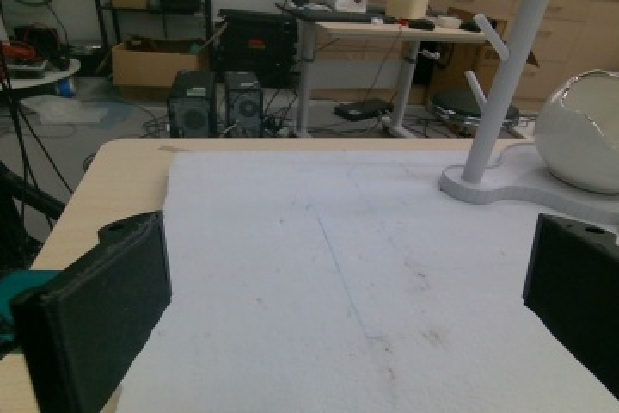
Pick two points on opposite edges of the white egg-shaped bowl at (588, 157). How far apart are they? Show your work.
Real size ≈ 12.8 cm
Edges: (603, 71), (603, 191)
Apparent size = 191 - 71 = 120 px
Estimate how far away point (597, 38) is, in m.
2.642
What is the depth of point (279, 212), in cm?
33.1
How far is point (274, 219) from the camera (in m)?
0.322
